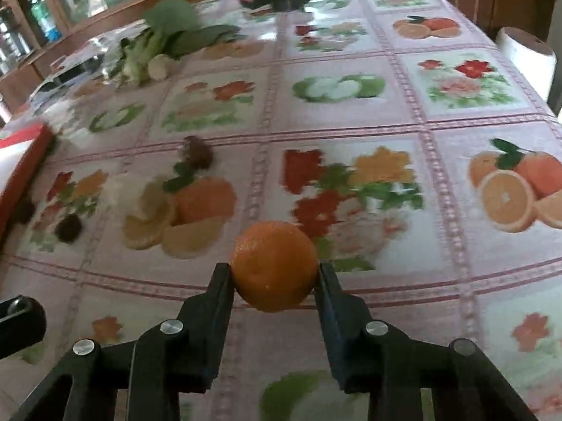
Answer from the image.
### How much is the width of the orange at (273, 264)? Roughly is fine.
3 centimetres

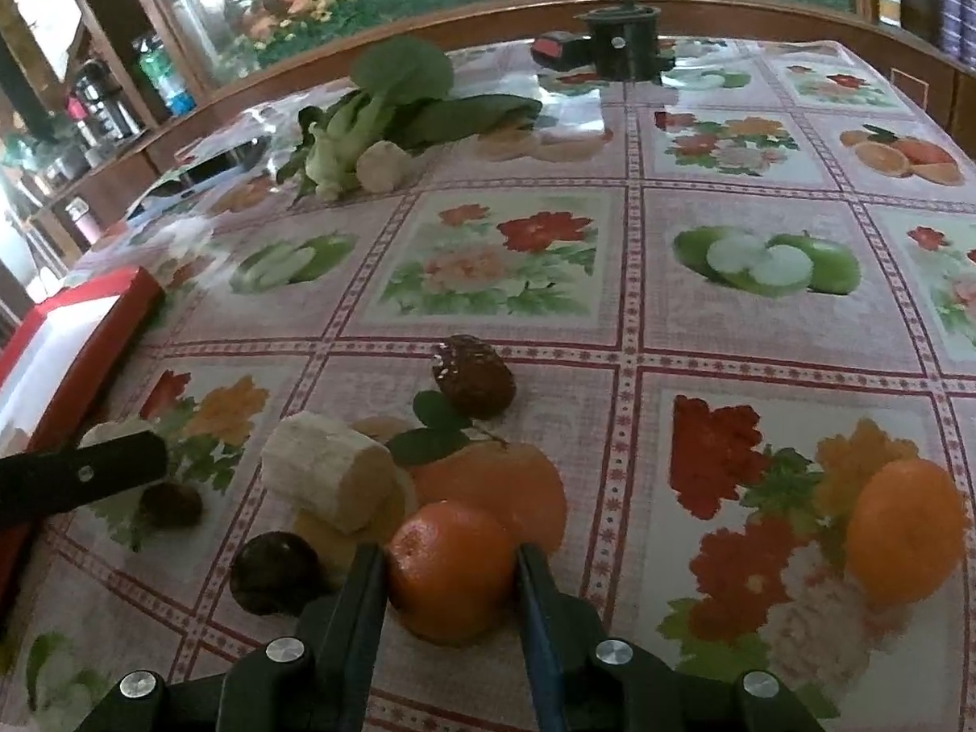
### How much is the width of the dark fruit at (471, 374)? Roughly is fine.
2 centimetres

